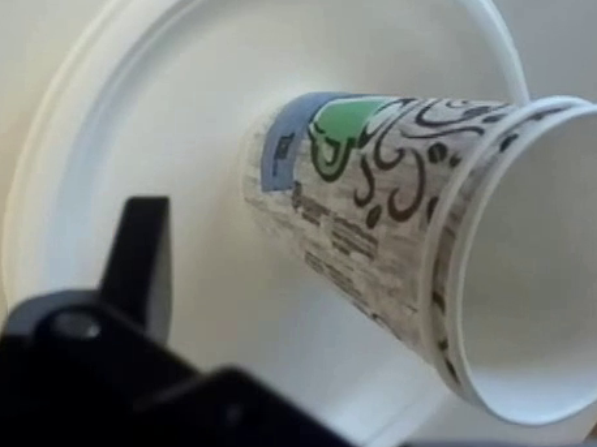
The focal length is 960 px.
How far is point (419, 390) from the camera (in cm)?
40.6
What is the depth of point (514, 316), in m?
0.26
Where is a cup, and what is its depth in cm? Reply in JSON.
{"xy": [477, 211], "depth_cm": 23.1}
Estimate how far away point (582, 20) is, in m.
0.42
